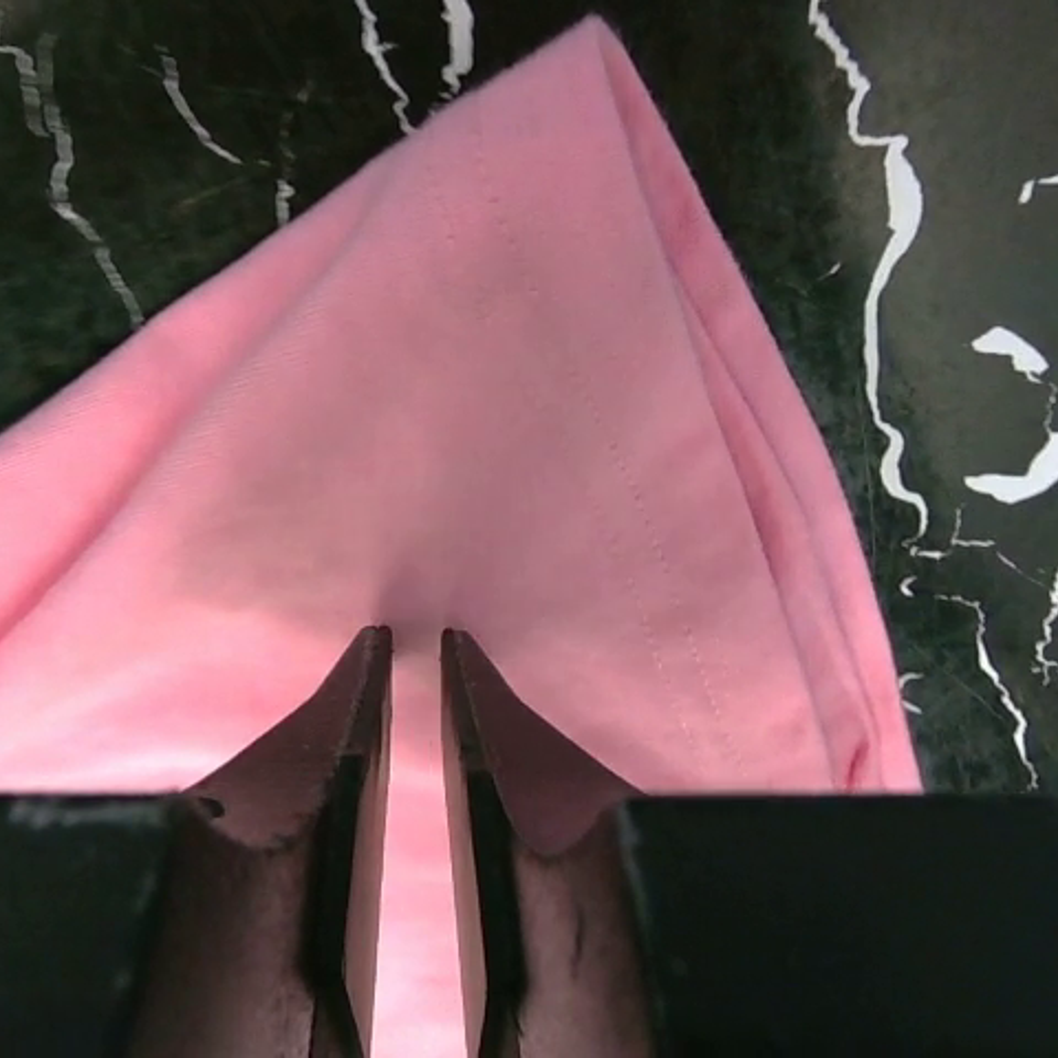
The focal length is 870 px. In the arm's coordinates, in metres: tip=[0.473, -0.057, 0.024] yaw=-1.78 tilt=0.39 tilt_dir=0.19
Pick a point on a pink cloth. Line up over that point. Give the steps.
Pink cloth: at (490, 402)
Spot straight below the gripper: (416, 636)
Gap right in the picture ≈ 0.011 m
Gap up in the picture ≈ 0.044 m
Picture right, in the arm's axes = (cos(yaw), sin(yaw)) = (cos(-1.78), sin(-1.78)) = (-0.208, -0.978)
Picture up, in the arm's axes = (-sin(yaw), cos(yaw)) = (0.978, -0.208)
Move = gap right × picture right + gap up × picture up = 0.011 × (-0.208, -0.978) + 0.044 × (0.978, -0.208) = (0.041, -0.020) m
Target = tip + move = (0.473, -0.057) + (0.041, -0.020) = (0.514, -0.077) m
Length of the move = √(0.041² + (-0.020)²) = 0.046 m
Lined up already (within 0.02 m)? 0.046 ≥ 0.02, so no
